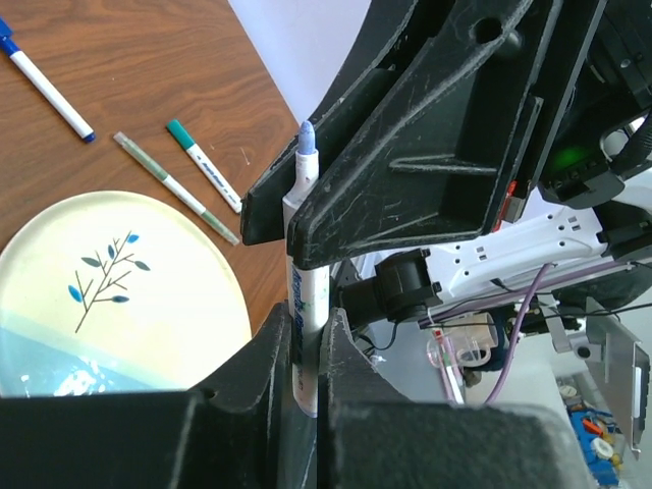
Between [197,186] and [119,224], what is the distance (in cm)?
11.8

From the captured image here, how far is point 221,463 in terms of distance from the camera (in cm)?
5.3

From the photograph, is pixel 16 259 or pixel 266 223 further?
pixel 16 259

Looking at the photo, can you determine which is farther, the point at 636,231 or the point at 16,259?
the point at 636,231

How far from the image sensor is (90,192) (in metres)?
0.30

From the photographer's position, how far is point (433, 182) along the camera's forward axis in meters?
0.13

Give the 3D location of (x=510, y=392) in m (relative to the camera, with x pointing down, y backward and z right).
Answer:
(1.004, -2.730, 1.236)

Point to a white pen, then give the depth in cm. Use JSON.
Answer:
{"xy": [303, 296], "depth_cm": 12.0}

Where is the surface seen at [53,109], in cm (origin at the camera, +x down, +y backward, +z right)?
(-10.4, -29.6, -21.1)

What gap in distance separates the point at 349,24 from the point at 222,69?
0.863 ft

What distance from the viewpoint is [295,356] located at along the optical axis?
0.14 meters

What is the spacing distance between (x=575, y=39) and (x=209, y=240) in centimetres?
32.3

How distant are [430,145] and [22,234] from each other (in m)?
0.25

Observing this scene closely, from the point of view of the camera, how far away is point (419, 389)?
74.9cm

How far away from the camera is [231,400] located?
0.222 feet

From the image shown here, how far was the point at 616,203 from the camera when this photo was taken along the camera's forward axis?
0.43 m

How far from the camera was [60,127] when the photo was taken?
0.972 feet
